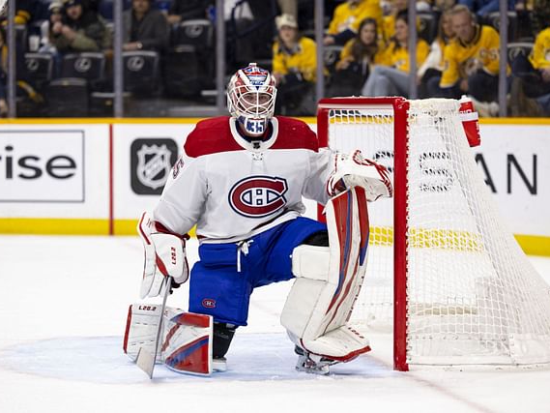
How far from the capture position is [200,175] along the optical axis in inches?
276

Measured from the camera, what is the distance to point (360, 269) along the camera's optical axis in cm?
688

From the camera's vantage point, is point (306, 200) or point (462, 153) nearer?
point (462, 153)

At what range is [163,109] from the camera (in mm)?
15773

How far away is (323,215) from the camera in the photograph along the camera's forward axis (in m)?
8.28

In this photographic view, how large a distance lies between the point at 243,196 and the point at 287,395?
0.92 metres

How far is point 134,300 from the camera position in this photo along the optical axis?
33.2 ft

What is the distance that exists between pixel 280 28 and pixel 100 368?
8.76 meters

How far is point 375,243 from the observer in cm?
978

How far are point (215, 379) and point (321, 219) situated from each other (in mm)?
1842

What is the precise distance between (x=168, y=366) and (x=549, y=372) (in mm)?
1226

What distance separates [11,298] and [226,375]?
11.3ft

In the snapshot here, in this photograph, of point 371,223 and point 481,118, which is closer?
point 371,223

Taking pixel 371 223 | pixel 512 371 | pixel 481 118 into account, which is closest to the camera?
pixel 512 371

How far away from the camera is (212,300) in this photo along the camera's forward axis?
7.00m

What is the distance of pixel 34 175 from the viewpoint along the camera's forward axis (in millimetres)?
15297

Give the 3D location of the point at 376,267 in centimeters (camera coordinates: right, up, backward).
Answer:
(52, -31, -1115)

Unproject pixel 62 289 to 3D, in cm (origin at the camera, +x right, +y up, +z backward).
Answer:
(-104, -41, -1071)

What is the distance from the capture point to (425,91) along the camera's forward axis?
14866mm

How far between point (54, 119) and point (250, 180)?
27.8 ft

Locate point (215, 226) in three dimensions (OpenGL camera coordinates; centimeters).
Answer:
(-20, -7, -715)

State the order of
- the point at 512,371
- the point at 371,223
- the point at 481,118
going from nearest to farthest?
the point at 512,371
the point at 371,223
the point at 481,118

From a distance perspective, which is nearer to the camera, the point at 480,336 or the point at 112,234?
the point at 480,336
